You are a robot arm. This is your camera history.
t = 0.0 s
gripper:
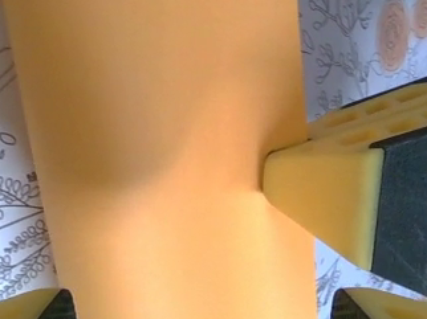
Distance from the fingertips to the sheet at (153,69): 6 centimetres.
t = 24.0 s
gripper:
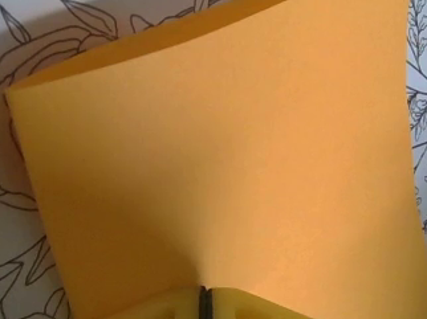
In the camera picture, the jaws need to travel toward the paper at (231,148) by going up.
